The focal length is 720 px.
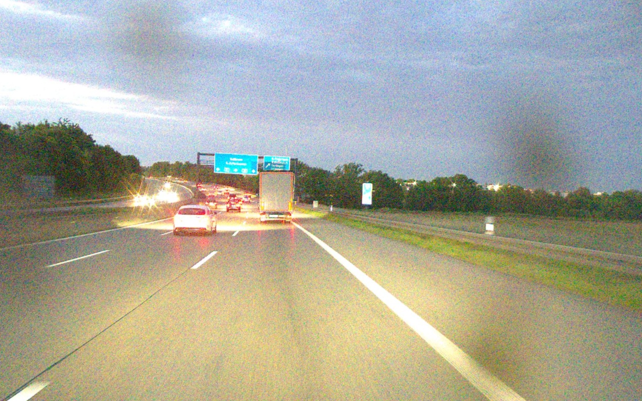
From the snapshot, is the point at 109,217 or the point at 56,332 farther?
the point at 109,217

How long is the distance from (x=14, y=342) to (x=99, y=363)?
1561 mm

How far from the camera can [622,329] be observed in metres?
9.36

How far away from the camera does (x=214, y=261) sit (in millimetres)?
19552

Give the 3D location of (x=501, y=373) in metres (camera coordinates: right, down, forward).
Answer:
(1.66, 1.52, 6.71)

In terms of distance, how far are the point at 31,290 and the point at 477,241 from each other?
540 inches

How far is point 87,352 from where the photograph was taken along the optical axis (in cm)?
736

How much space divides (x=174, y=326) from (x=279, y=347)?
191 cm

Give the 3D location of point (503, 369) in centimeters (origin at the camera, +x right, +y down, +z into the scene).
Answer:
(174, 154, 693)

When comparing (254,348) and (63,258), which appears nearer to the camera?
(254,348)

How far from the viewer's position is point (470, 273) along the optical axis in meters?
17.2

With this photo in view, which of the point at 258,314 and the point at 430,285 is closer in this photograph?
the point at 258,314

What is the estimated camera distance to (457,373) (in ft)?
21.9

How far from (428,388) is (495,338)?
2653mm

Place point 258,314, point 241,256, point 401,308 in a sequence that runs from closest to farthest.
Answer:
point 258,314 → point 401,308 → point 241,256

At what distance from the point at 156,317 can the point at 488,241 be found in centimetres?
1355

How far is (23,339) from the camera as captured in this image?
810 cm

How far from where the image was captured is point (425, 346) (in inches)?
314

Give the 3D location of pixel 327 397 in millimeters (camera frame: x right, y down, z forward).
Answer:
(52, 1522, 5852)

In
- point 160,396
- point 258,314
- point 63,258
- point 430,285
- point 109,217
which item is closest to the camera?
point 160,396

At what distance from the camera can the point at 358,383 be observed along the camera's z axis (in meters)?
6.31

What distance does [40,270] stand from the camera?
654 inches

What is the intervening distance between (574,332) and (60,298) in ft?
25.6
